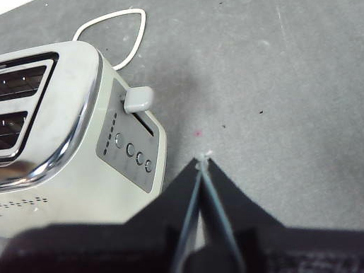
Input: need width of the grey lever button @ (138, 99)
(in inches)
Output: 1.2in, roughly.
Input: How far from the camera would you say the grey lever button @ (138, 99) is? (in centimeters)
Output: 31.4cm, roughly.
